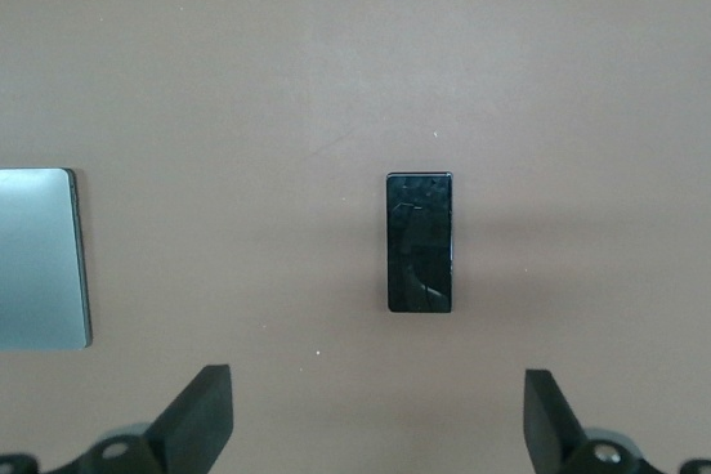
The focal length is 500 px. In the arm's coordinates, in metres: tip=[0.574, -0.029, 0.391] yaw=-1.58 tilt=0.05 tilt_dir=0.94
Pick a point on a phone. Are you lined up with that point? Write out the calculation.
Phone: pixel (419, 197)
Where the gripper would land: (415, 222)
Error right in the image: about 0.005 m
Error up in the image: about 0.027 m
Image right, in the arm's axes = (cos(yaw), sin(yaw)) = (cos(-1.58), sin(-1.58)) = (-0.009, -1.000)
Image up, in the arm's axes = (-sin(yaw), cos(yaw)) = (1.000, -0.009)
Move = error right * image right + error up * image up = 0.005 * (-0.009, -1.000) + 0.027 * (1.000, -0.009) = (0.027, -0.005) m
New position = tip + move = (0.574, -0.029) + (0.027, -0.005) = (0.601, -0.034) m
Distance to move = sqrt(0.027^2 + (-0.005)^2) = 0.027 m
Lined up (within 0.02 m)? 0.027 >= 0.02, so no
